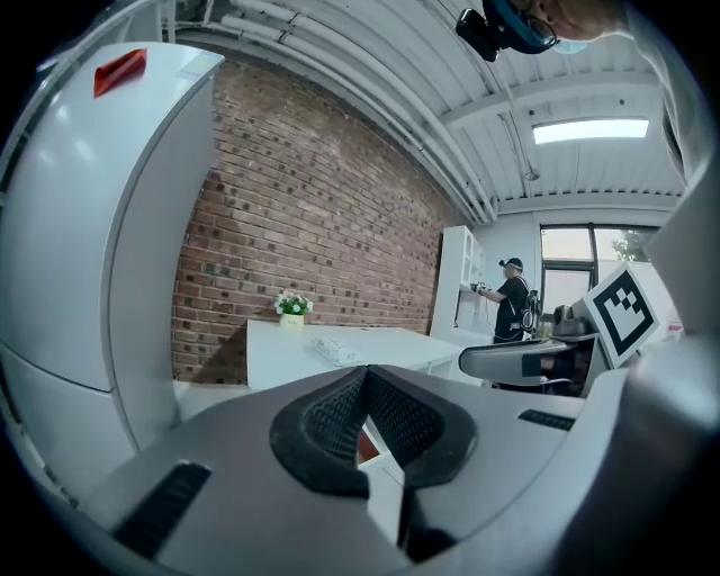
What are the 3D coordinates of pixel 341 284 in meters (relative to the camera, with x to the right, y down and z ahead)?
(-0.137, -0.012, 1.109)

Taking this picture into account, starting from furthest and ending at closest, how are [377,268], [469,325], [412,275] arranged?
1. [469,325]
2. [412,275]
3. [377,268]

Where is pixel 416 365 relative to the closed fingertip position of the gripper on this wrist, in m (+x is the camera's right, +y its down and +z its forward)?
(0.211, 0.265, 0.519)

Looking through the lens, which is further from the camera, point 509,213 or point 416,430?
point 509,213

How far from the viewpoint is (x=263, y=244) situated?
796 millimetres

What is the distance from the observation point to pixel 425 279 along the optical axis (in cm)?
173.0

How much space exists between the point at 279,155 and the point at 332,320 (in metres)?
1.052

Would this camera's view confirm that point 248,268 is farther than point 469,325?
No

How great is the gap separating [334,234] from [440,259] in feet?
4.583

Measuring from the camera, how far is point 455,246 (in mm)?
1690

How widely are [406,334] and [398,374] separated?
47.14 inches

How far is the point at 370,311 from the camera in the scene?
4.207 feet

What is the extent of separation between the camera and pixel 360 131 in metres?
1.082

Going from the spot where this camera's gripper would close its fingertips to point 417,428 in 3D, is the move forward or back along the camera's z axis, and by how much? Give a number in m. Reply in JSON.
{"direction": "back", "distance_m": 0.047}

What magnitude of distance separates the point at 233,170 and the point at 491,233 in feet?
11.251

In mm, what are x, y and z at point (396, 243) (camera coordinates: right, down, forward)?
(292, -361, 1404)

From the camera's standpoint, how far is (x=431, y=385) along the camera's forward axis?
0.080m

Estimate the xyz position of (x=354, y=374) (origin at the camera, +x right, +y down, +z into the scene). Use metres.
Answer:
(-0.005, 0.055, 0.099)

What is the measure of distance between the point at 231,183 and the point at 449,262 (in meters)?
1.939

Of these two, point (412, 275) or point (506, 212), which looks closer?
point (412, 275)

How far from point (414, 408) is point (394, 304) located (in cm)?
140.7

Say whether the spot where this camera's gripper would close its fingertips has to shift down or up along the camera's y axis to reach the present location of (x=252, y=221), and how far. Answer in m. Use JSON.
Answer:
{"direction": "up", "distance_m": 0.384}

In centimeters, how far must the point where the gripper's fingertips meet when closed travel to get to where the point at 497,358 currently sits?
12.0

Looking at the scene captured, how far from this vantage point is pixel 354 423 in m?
0.089

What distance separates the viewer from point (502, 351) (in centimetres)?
12.5

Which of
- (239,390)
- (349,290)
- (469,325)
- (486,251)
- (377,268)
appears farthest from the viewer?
(486,251)

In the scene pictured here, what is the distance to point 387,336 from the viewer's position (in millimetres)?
1038
